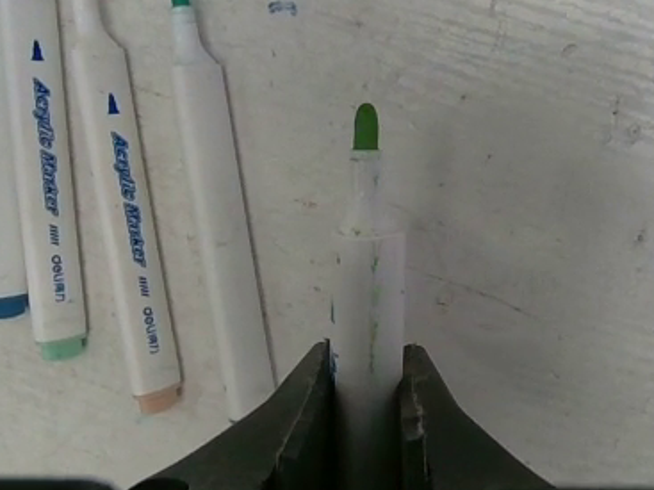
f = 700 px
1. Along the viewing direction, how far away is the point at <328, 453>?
Approx. 11.8 cm.
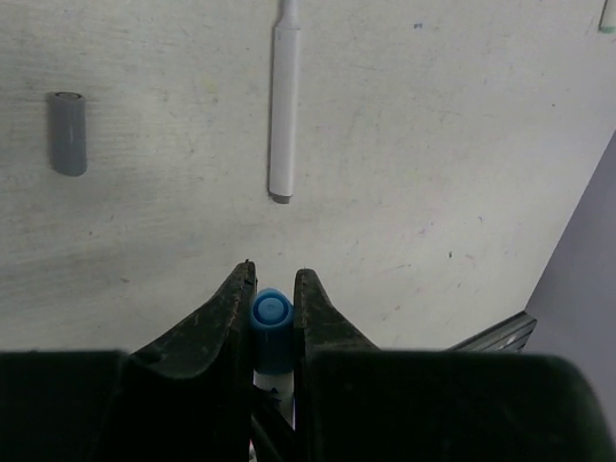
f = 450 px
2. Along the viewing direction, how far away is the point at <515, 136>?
Approx. 40.2 cm.
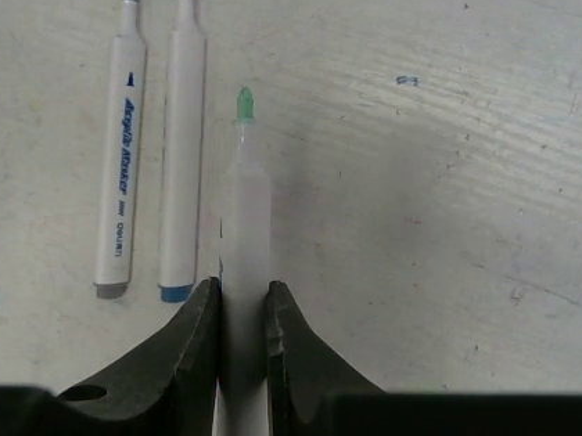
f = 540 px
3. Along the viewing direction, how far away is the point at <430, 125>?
Approx. 17.6 cm.
